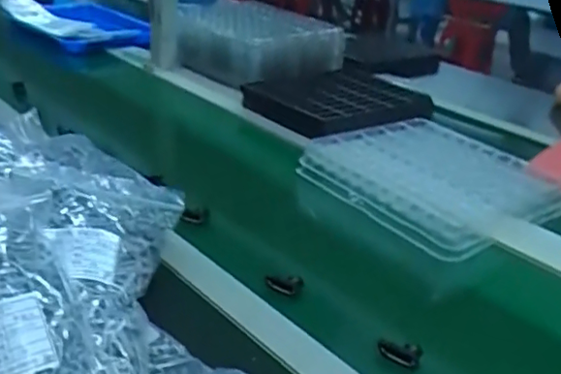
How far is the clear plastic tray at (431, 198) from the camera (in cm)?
77.5
